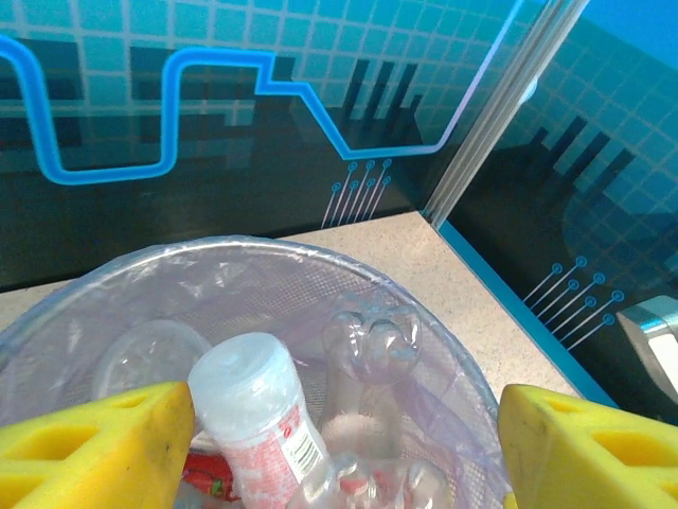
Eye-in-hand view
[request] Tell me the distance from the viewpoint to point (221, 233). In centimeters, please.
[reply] ~61.0cm
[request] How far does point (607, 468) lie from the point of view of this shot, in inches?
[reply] ~2.3in
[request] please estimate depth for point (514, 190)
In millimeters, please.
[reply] ~738mm
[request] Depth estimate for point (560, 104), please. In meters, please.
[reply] ~0.643m
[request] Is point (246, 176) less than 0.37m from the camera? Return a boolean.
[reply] False
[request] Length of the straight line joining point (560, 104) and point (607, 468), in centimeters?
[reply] ~71.4cm
